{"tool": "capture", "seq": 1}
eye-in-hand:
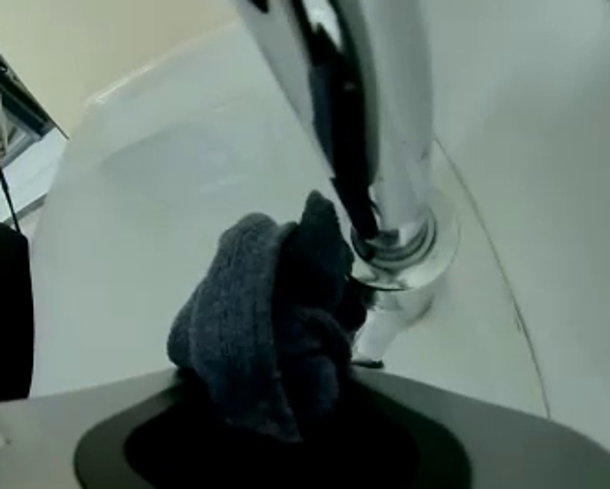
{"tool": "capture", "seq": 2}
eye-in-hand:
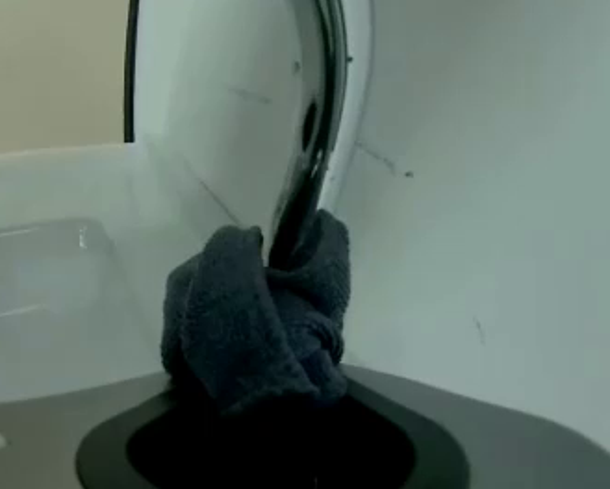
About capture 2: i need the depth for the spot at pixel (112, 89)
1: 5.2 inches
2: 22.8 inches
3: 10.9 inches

2

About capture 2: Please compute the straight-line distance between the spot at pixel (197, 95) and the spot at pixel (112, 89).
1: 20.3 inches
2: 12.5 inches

1

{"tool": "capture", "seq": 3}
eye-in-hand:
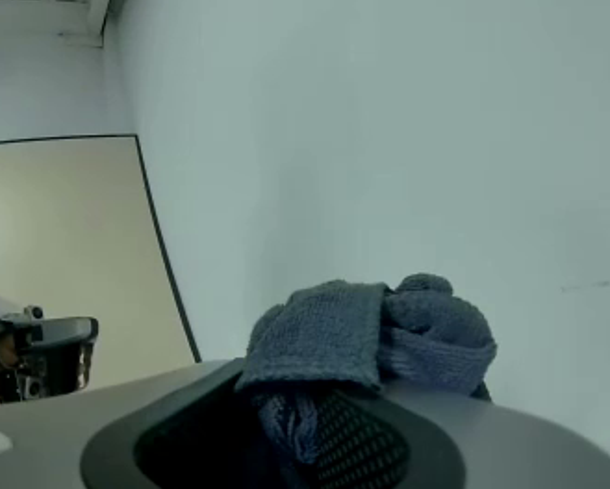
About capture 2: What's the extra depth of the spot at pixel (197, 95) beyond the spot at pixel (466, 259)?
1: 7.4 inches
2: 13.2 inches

1

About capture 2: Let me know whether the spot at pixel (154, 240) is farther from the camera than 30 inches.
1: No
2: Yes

1

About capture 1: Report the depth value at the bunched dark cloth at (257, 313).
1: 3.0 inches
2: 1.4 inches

1

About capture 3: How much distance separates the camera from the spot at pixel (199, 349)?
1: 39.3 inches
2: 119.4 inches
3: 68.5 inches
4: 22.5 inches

1

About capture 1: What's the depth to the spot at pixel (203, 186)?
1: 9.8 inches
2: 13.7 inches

2

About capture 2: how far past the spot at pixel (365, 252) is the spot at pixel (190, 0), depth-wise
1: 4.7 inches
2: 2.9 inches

1

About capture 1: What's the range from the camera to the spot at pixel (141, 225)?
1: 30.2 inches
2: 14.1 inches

2

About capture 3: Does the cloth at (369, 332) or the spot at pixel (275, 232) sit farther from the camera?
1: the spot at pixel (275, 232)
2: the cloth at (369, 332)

1

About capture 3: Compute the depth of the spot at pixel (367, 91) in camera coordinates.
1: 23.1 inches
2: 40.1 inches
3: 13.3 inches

3

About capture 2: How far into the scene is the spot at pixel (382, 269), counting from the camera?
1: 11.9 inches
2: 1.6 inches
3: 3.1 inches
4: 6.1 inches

4

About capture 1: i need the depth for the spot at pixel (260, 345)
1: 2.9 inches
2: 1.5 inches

1

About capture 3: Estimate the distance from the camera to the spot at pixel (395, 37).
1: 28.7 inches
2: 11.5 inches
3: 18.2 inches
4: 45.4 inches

2

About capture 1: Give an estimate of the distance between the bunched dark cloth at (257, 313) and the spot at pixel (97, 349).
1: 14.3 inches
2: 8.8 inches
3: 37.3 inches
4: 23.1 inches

1

